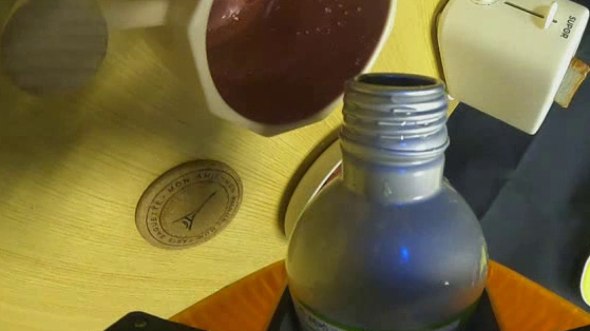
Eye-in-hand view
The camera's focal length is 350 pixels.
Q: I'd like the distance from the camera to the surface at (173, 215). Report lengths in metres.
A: 0.270 m
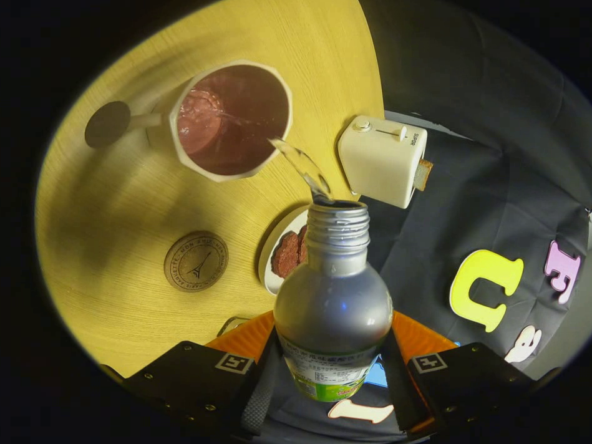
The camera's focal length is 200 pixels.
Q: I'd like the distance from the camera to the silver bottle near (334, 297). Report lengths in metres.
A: 0.084 m
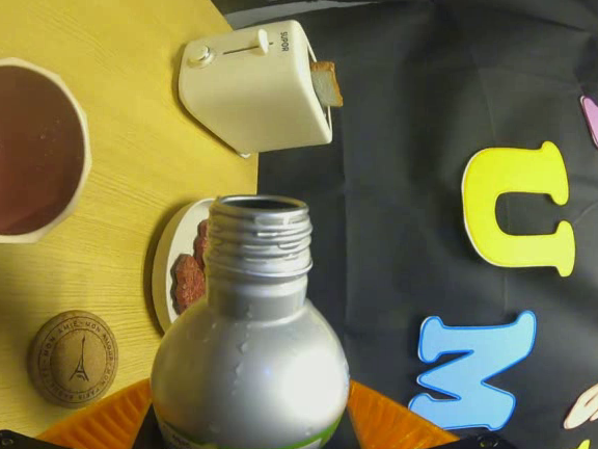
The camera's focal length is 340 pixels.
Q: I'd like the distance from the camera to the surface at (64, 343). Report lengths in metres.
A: 0.203 m
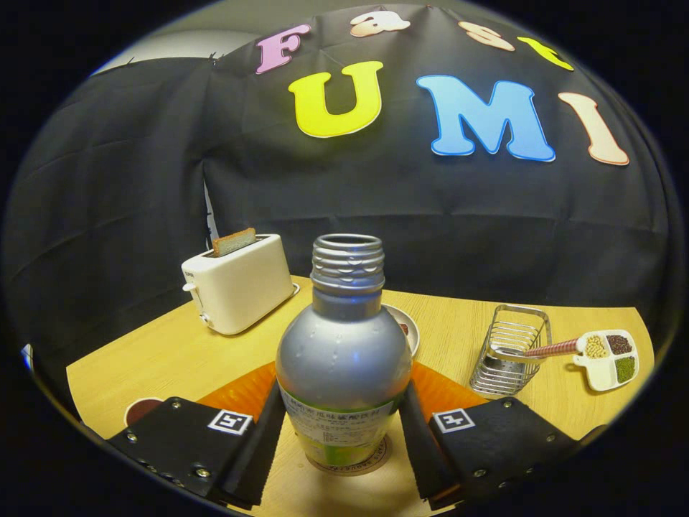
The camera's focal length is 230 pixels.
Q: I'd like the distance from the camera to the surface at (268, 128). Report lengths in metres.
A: 0.640 m
